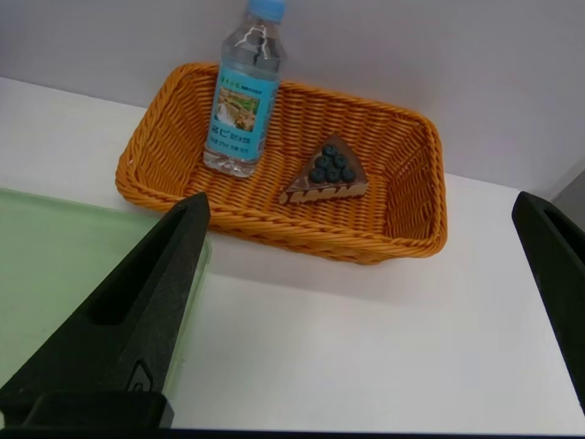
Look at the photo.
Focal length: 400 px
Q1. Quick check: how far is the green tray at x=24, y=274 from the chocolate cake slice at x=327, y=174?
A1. ~29.4 cm.

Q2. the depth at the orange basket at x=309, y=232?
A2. ~33.2 cm.

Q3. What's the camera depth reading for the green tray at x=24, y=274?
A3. ~37.2 cm.

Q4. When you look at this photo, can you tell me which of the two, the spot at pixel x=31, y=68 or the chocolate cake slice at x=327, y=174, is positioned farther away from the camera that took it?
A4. The spot at pixel x=31, y=68.

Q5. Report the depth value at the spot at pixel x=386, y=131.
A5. ~45.7 cm.

